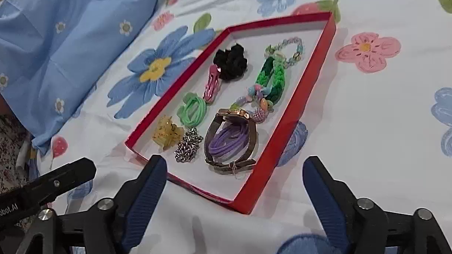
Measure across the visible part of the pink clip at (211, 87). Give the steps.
Actual span ≈ 5.8 cm
Edges: (208, 104), (217, 66)
Apparent span = √((217 - 208)² + (104 - 66)²) = 39 px
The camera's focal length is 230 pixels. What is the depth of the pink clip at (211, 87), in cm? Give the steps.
Depth = focal length × actual span / apparent span = 230 × 5.8 / 39 = 34.2 cm
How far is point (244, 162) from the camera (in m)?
0.202
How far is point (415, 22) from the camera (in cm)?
21.9
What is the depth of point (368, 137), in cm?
17.0
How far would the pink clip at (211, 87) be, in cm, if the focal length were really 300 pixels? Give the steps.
Depth = focal length × actual span / apparent span = 300 × 5.8 / 39 = 44.6 cm
